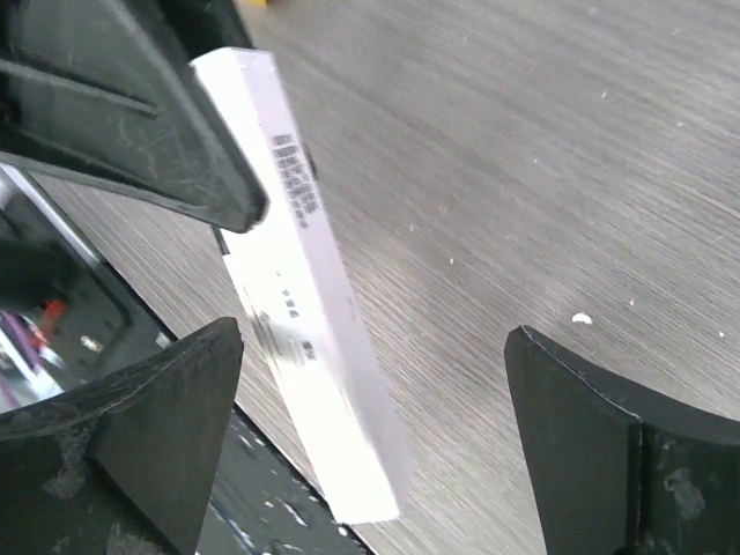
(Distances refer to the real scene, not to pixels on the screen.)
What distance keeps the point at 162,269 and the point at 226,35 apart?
0.28m

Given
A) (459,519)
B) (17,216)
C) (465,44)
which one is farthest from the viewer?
(17,216)

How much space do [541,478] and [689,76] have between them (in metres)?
0.26

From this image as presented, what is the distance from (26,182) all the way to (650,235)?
520 mm

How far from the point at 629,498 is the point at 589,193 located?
240mm

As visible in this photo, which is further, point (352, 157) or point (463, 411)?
point (352, 157)

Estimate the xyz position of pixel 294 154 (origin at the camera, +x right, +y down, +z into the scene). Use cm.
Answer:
(-2.2, -3.6, 14.5)

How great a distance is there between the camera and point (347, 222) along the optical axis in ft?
1.12

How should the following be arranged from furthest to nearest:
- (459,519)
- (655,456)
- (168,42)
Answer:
(459,519) > (168,42) > (655,456)

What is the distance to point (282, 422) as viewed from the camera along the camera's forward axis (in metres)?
0.34

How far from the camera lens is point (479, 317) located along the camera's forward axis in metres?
0.30

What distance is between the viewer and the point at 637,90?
0.28 metres

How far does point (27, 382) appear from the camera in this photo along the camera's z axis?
43.6cm

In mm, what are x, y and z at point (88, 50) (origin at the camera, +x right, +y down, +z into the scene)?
(-71, -57, 127)

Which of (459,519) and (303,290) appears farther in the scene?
(459,519)

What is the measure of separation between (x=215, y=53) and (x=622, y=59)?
25.5 cm

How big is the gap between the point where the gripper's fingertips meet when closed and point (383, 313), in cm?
17.5

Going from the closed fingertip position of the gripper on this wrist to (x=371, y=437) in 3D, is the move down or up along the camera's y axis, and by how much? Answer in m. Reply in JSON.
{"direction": "down", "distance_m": 0.032}

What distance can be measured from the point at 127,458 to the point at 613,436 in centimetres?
8.2

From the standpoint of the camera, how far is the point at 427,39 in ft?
1.10

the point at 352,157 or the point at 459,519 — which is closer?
the point at 459,519

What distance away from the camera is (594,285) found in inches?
10.94

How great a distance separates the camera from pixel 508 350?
5.93 inches

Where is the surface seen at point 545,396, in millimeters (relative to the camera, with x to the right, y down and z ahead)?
(41, 27, 114)

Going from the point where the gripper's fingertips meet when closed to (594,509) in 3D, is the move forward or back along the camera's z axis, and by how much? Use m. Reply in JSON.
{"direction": "back", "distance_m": 0.061}

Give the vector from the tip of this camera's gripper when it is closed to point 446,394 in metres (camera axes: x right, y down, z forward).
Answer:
(0.046, 0.054, 0.153)

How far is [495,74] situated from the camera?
1.030ft
